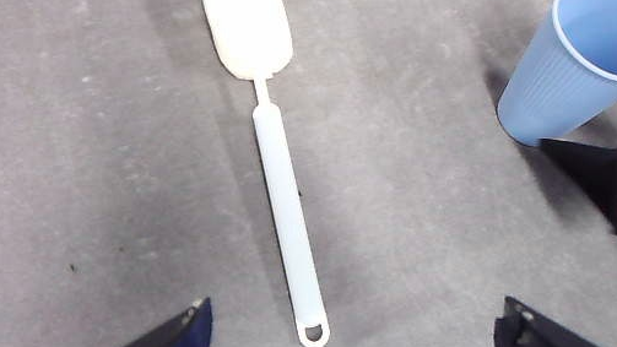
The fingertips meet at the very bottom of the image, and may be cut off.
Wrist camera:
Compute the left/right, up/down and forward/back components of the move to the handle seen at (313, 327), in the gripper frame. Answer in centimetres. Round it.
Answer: 3 centimetres left, 12 centimetres down and 20 centimetres forward
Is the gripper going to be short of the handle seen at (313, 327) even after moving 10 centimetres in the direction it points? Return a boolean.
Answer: true
